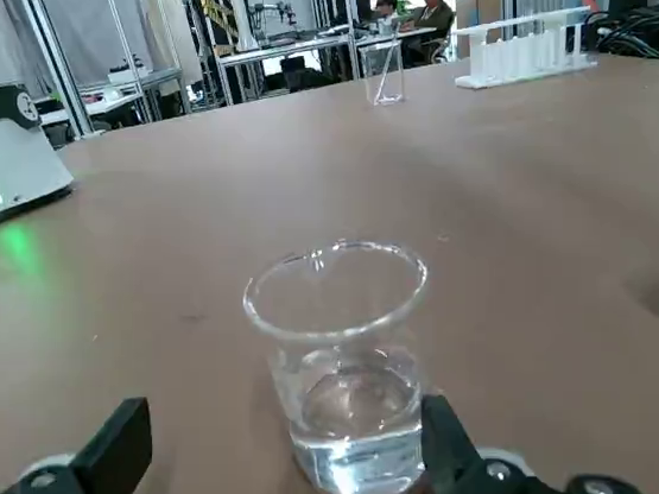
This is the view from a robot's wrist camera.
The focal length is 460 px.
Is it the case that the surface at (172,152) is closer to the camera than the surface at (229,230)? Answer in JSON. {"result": false}
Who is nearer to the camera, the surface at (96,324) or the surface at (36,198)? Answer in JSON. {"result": "surface at (96,324)"}
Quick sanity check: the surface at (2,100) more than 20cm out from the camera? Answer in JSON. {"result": true}
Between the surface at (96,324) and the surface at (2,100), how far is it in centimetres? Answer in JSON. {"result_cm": 41.1}
